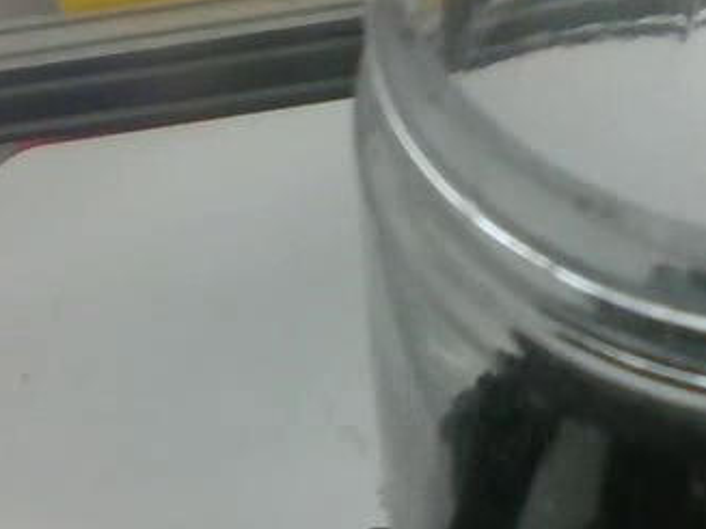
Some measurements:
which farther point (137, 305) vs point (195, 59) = Point (195, 59)
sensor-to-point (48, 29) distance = 86.2 cm
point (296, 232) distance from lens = 64.1 cm
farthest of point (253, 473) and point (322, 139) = Point (322, 139)
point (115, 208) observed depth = 67.7 cm
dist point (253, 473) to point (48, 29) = 42.8 cm
